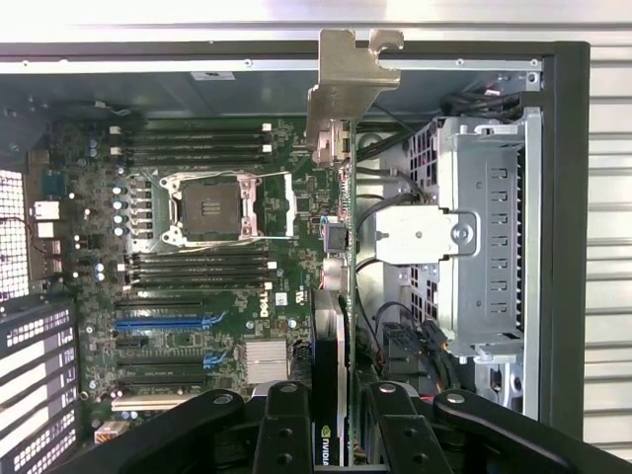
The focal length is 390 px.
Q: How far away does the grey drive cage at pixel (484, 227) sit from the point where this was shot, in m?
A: around 0.326 meters
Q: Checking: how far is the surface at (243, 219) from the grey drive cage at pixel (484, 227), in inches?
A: around 8.9 inches
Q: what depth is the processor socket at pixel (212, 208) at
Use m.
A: around 0.394 meters
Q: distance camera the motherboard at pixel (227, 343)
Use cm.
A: around 40.3 centimeters
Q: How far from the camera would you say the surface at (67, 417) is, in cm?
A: around 37.7 centimeters
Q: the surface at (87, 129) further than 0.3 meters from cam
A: yes
